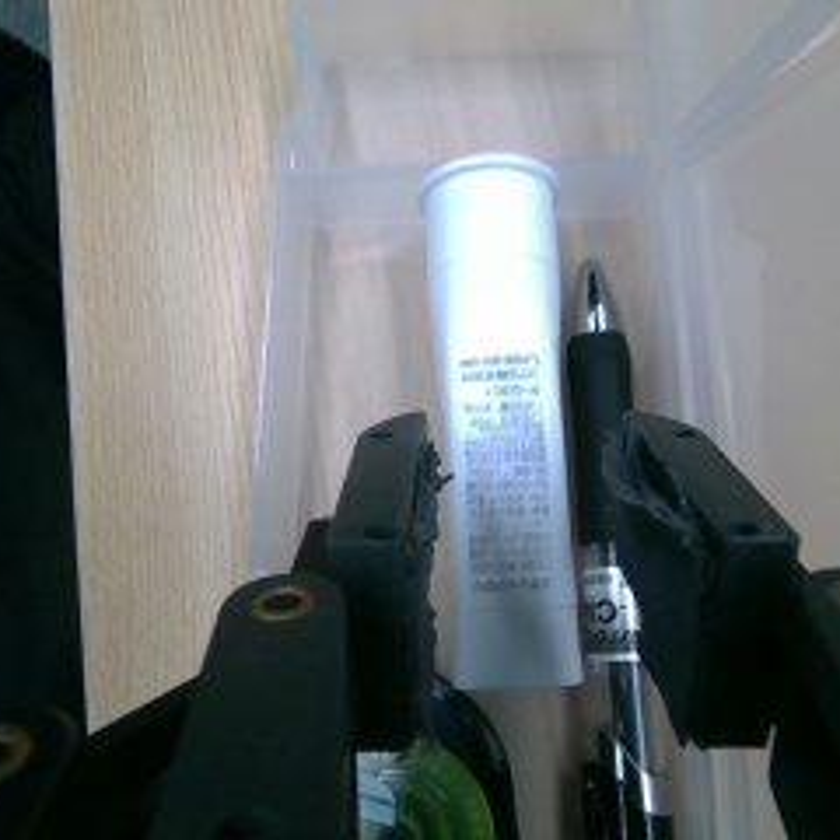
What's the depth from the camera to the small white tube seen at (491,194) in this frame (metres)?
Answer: In camera coordinates, the small white tube seen at (491,194) has a depth of 0.132 metres.
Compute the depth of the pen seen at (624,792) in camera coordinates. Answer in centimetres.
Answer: From the lens, the pen seen at (624,792) is about 12.5 centimetres away.
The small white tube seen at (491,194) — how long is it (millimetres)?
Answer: The length of the small white tube seen at (491,194) is about 88 millimetres.
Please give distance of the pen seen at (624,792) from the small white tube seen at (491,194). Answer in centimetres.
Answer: The pen seen at (624,792) and the small white tube seen at (491,194) sit about 10.3 centimetres from each other.
